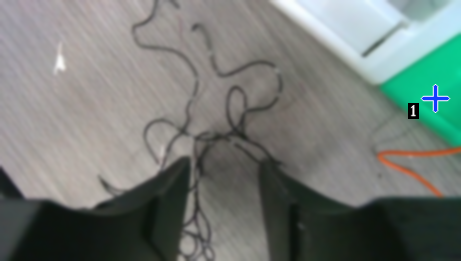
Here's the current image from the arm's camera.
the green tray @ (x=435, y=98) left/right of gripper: right
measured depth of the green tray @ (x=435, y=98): 9.8 centimetres
